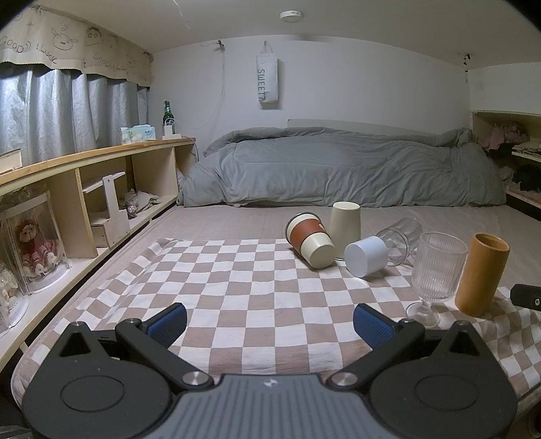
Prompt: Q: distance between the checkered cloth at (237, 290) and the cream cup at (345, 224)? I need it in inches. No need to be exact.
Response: 9

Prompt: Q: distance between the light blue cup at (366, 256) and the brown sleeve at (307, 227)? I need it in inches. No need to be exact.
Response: 5

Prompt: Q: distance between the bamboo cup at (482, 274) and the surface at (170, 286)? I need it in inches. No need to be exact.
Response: 20

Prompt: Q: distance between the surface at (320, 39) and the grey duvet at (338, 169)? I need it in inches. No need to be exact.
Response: 35

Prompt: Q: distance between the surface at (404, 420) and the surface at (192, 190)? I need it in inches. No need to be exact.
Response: 44

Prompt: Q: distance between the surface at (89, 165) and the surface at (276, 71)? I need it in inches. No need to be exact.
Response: 41

